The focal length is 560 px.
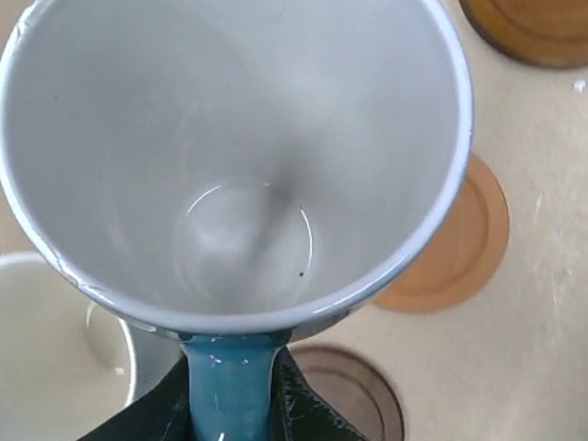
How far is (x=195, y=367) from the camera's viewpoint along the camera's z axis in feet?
0.30

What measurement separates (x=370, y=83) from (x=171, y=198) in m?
0.07

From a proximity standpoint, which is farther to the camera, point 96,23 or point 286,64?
point 286,64

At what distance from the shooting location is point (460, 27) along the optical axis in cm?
29.8

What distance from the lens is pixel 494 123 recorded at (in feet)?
0.96

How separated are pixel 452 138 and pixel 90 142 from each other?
74 millimetres

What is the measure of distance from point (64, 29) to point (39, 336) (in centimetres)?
19.7

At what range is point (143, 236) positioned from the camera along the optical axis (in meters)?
0.15

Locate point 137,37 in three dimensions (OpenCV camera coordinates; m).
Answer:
(-0.033, -0.039, 0.119)

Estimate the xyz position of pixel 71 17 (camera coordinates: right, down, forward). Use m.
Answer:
(-0.041, -0.038, 0.104)

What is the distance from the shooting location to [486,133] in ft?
0.96

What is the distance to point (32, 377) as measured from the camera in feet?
0.80

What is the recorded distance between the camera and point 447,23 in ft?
0.33

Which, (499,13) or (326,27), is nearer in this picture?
(326,27)

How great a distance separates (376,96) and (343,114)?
1.5 cm

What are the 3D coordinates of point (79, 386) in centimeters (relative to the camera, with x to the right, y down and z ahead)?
(-10.8, 8.3, 26.8)

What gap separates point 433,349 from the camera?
291mm

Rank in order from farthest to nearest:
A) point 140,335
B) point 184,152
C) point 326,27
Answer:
1. point 140,335
2. point 184,152
3. point 326,27

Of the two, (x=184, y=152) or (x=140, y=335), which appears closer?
(x=184, y=152)

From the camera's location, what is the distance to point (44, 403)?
9.38 inches

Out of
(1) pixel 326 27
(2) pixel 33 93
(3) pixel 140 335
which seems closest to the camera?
(2) pixel 33 93

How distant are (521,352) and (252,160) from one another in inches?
7.69

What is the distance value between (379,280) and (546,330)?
238mm
